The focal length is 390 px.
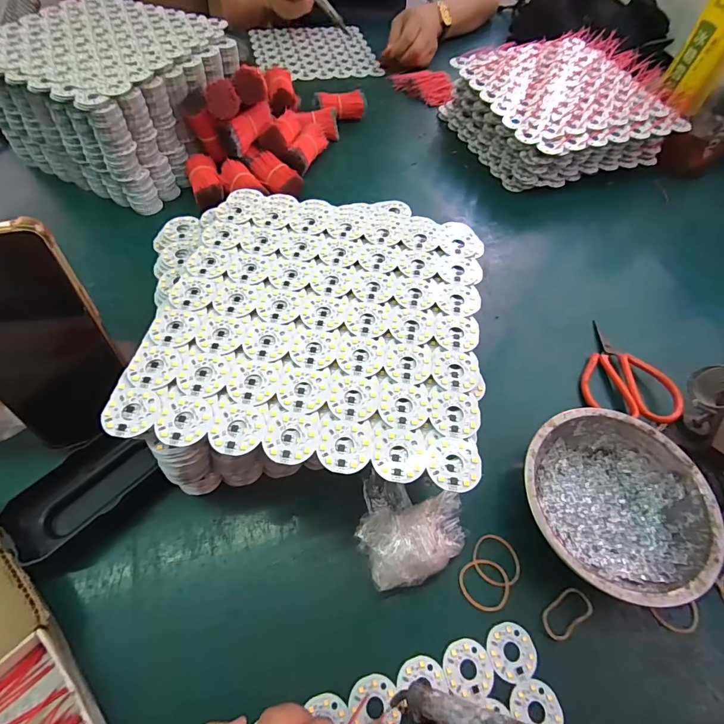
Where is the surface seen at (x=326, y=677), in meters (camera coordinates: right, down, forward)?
(-0.022, 0.195, 0.244)

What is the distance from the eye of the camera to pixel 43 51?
0.412 meters

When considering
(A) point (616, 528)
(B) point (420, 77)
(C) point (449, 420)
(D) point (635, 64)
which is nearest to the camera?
(C) point (449, 420)

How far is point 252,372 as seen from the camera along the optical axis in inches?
9.62

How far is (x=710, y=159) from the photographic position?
518 millimetres

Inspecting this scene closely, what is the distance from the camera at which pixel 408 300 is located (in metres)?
0.283

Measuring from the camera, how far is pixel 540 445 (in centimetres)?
29.4

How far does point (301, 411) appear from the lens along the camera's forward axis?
0.761 ft

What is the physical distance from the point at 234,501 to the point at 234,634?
84 mm

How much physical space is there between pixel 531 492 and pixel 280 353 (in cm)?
19.5

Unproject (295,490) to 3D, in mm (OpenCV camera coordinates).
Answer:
(-51, 98, 301)

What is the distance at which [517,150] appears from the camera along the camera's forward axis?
1.603ft

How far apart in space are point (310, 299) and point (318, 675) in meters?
0.241

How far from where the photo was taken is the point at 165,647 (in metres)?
0.248

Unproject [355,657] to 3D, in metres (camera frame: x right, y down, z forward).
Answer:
(-0.004, 0.188, 0.251)

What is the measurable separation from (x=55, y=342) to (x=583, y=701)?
52.7cm

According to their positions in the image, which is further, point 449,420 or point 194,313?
point 194,313

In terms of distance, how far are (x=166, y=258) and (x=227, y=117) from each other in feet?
0.765

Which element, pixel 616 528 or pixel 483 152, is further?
pixel 483 152

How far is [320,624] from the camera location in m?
0.260

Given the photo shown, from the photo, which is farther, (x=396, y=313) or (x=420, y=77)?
(x=420, y=77)

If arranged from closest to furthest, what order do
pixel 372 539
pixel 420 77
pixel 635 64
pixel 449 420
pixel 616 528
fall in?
pixel 449 420 < pixel 372 539 < pixel 616 528 < pixel 635 64 < pixel 420 77

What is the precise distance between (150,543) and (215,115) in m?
0.433
